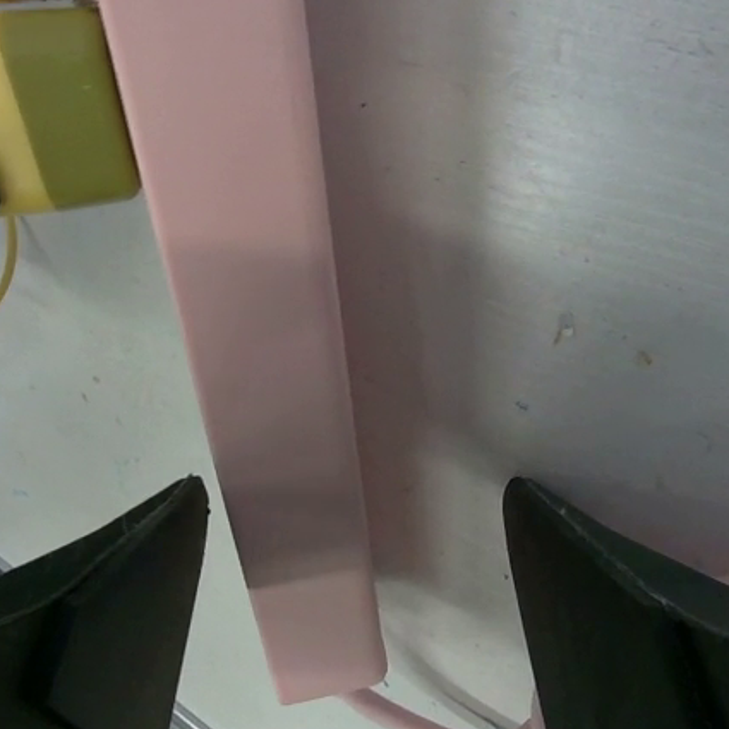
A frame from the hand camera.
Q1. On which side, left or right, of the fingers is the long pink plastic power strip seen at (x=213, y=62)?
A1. left

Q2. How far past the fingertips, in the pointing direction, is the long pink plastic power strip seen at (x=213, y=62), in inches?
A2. 0.5

